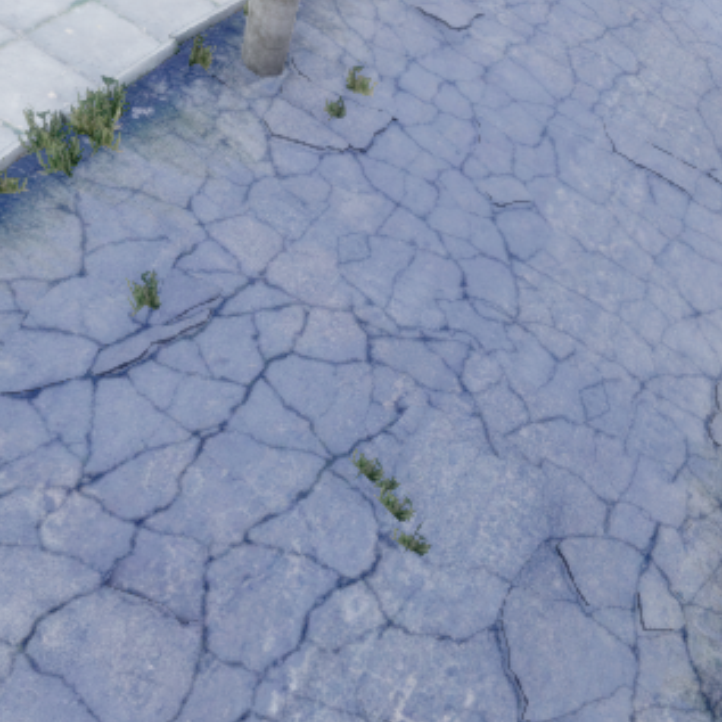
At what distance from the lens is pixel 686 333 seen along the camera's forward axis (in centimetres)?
852

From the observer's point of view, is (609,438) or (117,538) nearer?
(117,538)

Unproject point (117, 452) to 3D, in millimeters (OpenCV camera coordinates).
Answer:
(-1853, 694, 6303)

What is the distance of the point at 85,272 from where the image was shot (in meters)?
6.96

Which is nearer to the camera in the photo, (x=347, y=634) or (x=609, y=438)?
(x=347, y=634)

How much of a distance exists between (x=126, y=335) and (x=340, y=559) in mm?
2660

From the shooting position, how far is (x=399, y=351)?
7374mm

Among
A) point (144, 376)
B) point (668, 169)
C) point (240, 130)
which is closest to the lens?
point (144, 376)

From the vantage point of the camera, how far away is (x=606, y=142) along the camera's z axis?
986cm

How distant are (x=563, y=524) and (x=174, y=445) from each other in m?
3.60

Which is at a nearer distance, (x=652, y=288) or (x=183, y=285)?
(x=183, y=285)

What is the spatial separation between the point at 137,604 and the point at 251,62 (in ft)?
19.2

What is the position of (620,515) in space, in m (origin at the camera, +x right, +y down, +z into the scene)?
(2.64, 1.56, 7.11)

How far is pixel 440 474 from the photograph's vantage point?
6815 mm

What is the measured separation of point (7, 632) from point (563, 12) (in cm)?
1085

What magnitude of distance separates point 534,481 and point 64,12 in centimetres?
699

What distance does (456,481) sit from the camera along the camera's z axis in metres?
6.81

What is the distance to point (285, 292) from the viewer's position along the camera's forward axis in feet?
24.2

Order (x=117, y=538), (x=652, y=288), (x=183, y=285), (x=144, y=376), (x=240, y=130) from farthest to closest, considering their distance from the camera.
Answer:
(x=652, y=288), (x=240, y=130), (x=183, y=285), (x=144, y=376), (x=117, y=538)

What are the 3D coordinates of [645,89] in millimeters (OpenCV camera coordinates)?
(4535, -4337, 10761)

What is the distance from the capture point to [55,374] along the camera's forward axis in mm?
6450

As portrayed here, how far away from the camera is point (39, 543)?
589 centimetres

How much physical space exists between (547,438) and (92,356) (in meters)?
4.25
